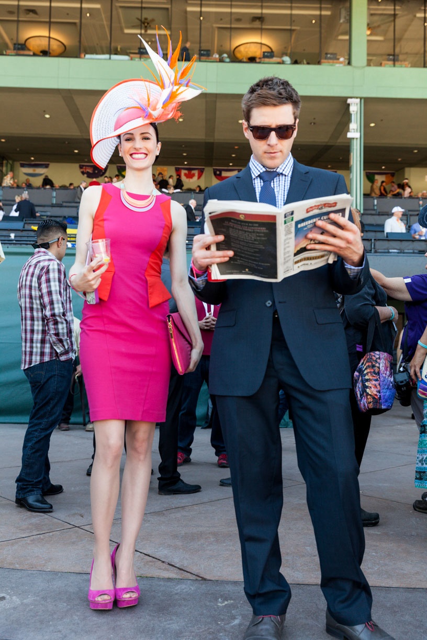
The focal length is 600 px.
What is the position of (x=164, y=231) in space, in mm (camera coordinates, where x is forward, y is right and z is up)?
(2645, -214, 388)

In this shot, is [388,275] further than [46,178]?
No

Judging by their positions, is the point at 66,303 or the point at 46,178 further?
the point at 46,178

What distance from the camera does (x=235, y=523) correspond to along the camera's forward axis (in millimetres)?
3766

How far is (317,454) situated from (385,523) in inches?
77.5

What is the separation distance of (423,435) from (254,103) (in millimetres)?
2252

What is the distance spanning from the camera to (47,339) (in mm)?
4277

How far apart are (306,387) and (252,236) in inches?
23.4

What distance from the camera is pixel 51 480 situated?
4.90 meters

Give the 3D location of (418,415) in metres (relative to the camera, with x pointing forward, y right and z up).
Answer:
(3.84, 1.30, -0.61)

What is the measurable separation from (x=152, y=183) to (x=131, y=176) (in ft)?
0.67

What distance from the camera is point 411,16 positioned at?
72.5ft

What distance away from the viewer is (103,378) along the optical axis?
250 cm

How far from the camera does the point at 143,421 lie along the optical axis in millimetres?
2559

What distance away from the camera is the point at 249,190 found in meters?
2.30

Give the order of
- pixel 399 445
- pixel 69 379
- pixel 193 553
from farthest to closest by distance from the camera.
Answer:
pixel 399 445 > pixel 69 379 > pixel 193 553

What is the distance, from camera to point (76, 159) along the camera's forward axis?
101 feet

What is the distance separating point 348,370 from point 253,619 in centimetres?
96

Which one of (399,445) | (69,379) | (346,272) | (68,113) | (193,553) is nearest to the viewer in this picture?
(346,272)

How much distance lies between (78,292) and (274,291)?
90 centimetres

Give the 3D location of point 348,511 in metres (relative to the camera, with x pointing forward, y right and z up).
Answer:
(2.09, 0.47, -0.66)

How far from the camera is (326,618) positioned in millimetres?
2232
